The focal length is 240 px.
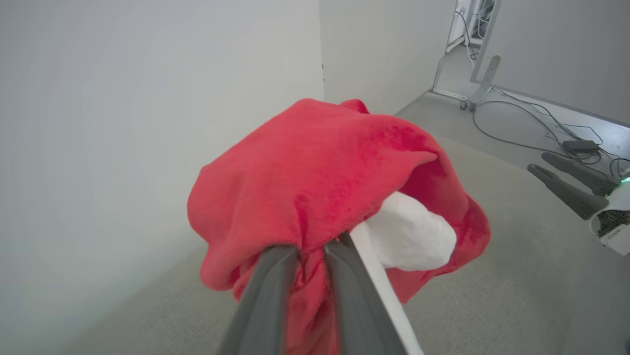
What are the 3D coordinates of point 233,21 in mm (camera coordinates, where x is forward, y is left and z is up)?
(418, 141, 259)

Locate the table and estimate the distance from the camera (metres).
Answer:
(491, 305), 0.316 metres

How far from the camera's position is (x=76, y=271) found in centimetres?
39.4

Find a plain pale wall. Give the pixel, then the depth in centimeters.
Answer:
(147, 98), 37.1 centimeters

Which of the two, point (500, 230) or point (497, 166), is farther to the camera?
point (497, 166)

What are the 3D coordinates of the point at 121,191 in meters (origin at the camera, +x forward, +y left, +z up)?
(0.398, 0.323, -0.037)

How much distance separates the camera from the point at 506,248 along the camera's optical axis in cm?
37.0

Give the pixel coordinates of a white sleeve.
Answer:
(408, 237)

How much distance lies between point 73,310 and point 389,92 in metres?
1.061

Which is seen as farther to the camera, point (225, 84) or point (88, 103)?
point (225, 84)

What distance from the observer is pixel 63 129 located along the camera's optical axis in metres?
0.312

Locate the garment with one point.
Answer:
(315, 168)

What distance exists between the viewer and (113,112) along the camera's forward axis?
347mm

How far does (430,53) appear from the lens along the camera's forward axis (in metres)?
1.066

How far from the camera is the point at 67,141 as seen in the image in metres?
0.321

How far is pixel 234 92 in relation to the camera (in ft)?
1.557

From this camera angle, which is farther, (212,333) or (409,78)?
(409,78)

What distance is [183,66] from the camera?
39.1 centimetres

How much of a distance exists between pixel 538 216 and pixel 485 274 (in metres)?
0.169

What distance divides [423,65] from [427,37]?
117 mm

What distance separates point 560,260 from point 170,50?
0.686 metres
